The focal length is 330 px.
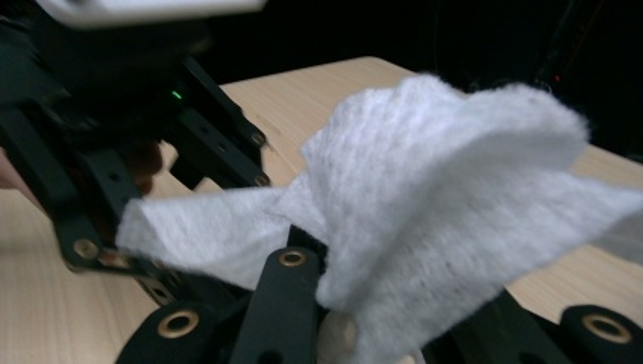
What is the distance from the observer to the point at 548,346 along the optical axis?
0.171 ft

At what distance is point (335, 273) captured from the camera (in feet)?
0.222

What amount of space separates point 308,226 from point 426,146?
3.9 cm

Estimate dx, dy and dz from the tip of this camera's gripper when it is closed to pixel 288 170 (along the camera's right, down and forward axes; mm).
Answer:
(-41, -18, 220)

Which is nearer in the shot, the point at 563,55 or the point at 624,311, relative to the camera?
the point at 624,311

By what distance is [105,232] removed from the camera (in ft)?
0.363

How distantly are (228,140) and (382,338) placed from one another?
0.108m

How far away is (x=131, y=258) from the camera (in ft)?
0.363

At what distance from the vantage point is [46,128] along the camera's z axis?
0.110 metres

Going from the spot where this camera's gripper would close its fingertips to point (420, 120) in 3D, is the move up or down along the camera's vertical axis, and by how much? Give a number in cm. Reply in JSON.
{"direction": "up", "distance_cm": 1.8}

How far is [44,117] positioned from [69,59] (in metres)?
0.025

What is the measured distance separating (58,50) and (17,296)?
0.203m

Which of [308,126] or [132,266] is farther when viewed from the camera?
[308,126]

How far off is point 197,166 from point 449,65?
1533mm

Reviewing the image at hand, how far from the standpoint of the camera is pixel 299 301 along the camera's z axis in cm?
6.3

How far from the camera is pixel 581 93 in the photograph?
142.8 centimetres

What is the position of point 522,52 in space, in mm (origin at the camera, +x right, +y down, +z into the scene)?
(886, -570, 1440)

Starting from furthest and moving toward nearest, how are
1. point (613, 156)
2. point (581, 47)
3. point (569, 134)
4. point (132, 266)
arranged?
point (581, 47), point (613, 156), point (132, 266), point (569, 134)

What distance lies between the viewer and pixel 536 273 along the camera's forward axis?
24.2 centimetres

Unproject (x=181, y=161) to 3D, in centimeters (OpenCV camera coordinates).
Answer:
(-7.3, -1.1, 17.1)

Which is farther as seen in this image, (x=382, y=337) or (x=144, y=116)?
(x=144, y=116)

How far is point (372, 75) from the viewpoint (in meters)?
0.563

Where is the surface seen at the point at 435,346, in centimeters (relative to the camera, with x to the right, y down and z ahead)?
(2.2, 3.2, 6.3)

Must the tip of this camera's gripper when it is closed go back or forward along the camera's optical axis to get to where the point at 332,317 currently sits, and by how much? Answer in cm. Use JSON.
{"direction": "back", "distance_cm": 4.3}

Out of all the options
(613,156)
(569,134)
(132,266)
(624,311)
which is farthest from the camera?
(613,156)

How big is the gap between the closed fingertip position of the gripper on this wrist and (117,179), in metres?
0.081

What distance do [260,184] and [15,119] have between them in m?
0.085
